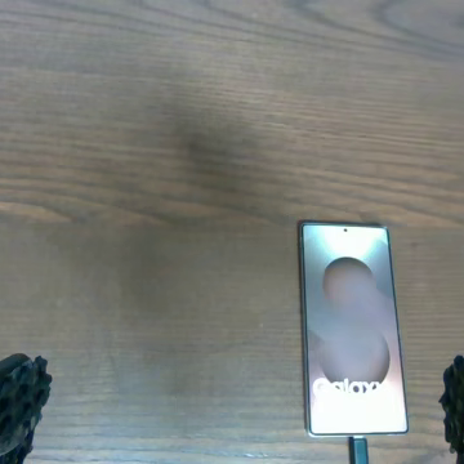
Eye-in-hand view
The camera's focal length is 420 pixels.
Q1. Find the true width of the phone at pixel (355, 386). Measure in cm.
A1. approx. 7.7 cm

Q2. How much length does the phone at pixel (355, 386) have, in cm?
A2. approx. 16.4 cm

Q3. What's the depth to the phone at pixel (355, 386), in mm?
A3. approx. 314 mm

